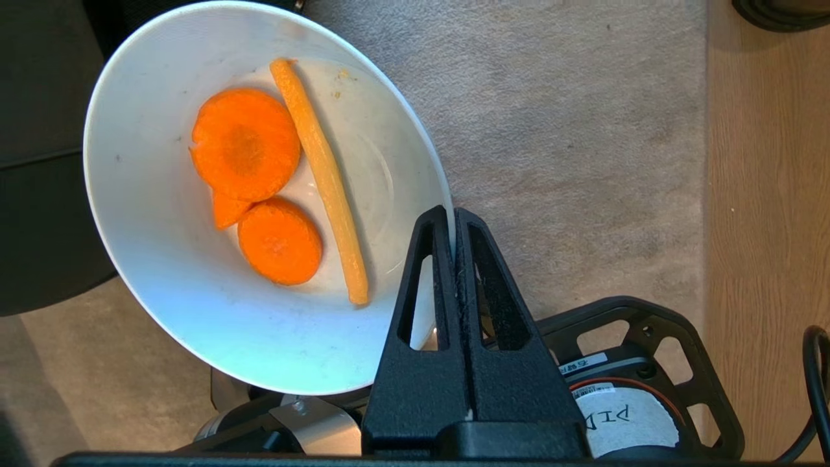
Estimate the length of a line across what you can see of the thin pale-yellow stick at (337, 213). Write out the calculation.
True size ≈ 9.5 cm
Opposite edges: (284, 59), (368, 302)
Apparent size = √((368 − 284)² + (302 − 59)²) = 257 px
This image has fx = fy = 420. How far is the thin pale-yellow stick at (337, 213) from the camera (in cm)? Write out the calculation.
Depth = focal length × true size ÷ apparent size = 420 × 9.5 ÷ 257 = 15.5 cm
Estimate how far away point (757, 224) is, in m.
0.73
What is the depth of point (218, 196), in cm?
16.0
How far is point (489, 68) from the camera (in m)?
0.69
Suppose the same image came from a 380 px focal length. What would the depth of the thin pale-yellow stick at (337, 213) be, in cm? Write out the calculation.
Depth = focal length × true size ÷ apparent size = 380 × 9.5 ÷ 257 = 14.0 cm
